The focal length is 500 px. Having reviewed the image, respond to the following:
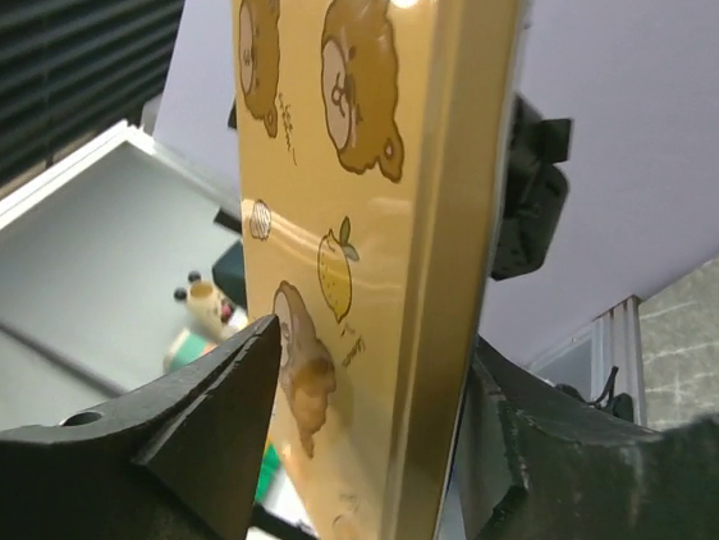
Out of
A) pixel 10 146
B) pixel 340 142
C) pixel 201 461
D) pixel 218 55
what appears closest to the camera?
pixel 201 461

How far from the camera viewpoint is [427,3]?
0.255ft

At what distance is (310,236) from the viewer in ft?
0.43

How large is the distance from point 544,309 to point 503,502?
2.962 feet

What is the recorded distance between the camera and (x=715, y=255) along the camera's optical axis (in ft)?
2.34

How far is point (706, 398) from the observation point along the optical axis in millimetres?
592

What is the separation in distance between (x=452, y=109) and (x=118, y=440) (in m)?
0.07

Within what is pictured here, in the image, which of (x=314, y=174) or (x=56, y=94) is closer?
(x=314, y=174)

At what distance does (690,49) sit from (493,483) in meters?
0.69

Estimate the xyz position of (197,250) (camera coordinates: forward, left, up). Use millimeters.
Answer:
(3101, 987, 122)

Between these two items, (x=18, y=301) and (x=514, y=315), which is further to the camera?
(x=18, y=301)

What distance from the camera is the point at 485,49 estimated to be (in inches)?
3.08

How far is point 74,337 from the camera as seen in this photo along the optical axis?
2.79 metres

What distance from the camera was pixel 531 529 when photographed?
65 millimetres

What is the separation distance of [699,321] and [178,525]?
773 mm

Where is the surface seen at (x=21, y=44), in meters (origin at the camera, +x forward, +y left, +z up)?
(2.310, 1.546, 1.032)

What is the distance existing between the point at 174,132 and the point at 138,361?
2.23 metres

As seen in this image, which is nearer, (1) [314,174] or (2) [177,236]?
(1) [314,174]

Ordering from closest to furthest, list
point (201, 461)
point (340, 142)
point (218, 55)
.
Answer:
point (201, 461), point (340, 142), point (218, 55)

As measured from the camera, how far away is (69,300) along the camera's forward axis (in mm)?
2839

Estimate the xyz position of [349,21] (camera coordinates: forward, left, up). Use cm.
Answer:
(9.7, 0.2, 4.8)

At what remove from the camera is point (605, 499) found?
0.05m
